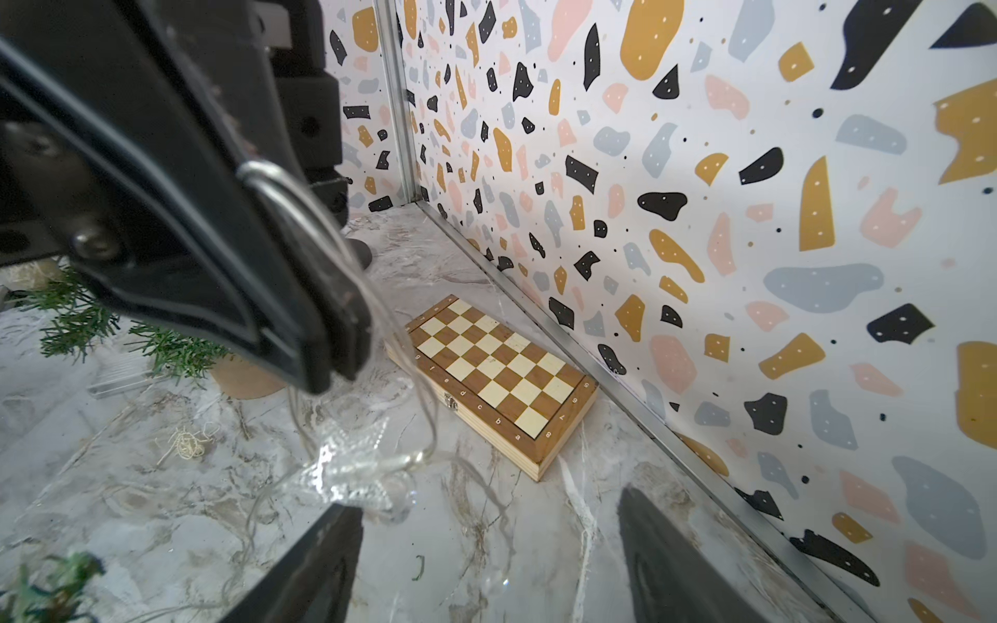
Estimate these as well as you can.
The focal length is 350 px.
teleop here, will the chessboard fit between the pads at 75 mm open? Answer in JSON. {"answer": false}
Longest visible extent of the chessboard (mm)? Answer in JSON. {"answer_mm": 239}
